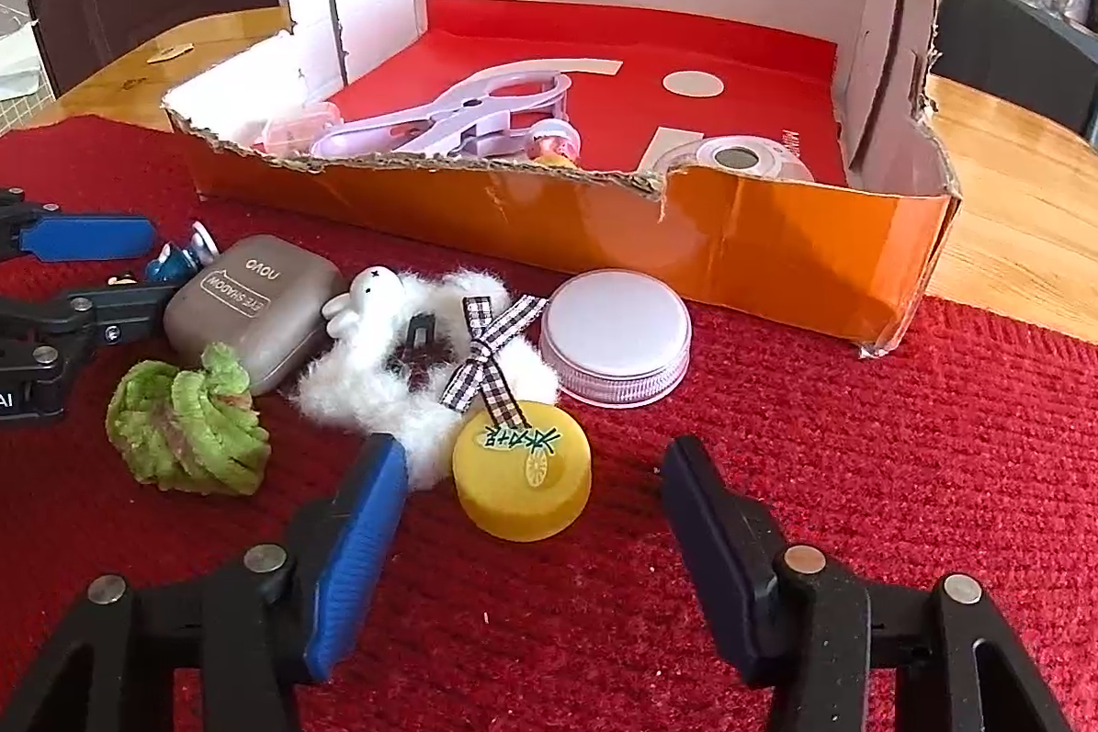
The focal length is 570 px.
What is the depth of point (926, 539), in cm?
10.2
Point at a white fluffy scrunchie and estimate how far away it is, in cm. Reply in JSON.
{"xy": [425, 360], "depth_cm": 13.4}
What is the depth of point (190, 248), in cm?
16.3
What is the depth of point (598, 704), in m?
0.09
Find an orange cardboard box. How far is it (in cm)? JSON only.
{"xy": [765, 241], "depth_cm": 12.5}
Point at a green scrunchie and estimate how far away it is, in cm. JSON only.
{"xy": [191, 424], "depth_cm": 10.5}
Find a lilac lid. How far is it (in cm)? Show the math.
Pixel: (616, 348)
Endpoints: (540, 333), (690, 346)
Size in pixels = √((690 - 540)² + (346 - 333)²) = 151 px
True size ≈ 3.7 cm
Depth = focal length × true size / size in pixels = 570 × 3.7 / 151 = 14.0 cm
